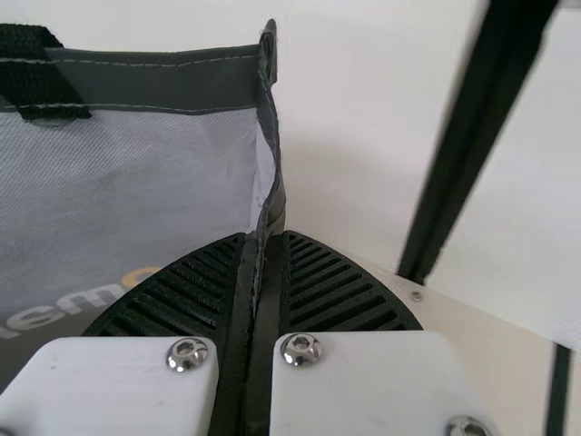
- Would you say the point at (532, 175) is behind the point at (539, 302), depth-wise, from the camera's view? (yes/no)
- No.
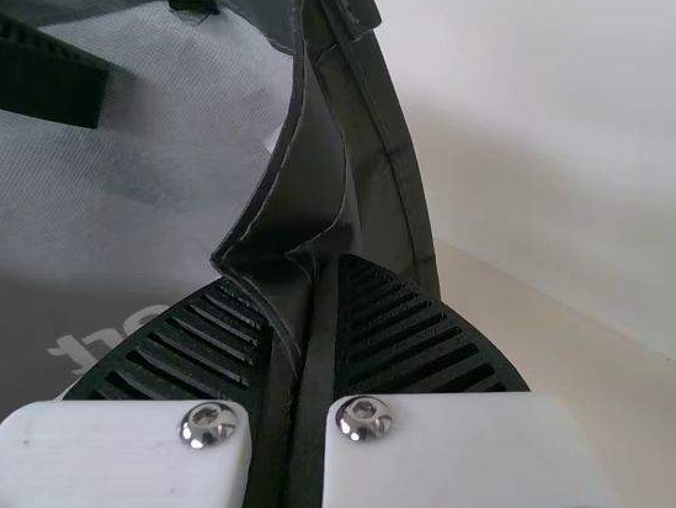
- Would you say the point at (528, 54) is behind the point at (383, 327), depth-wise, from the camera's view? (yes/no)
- Yes.
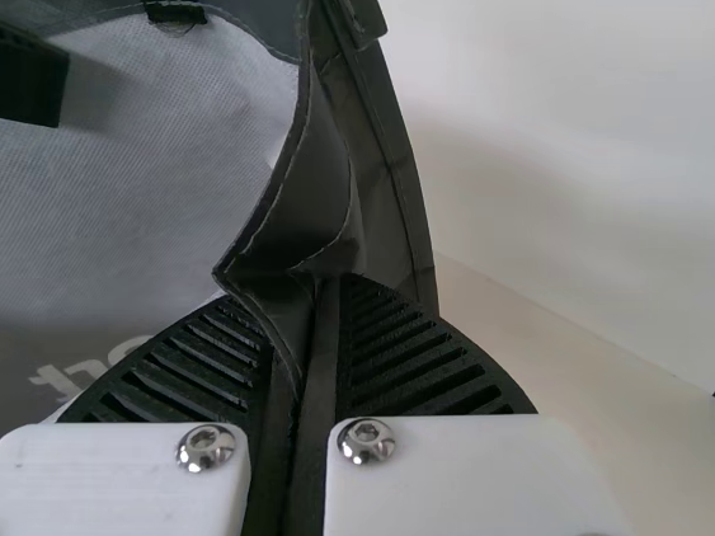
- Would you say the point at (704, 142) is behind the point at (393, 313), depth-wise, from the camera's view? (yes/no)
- Yes.
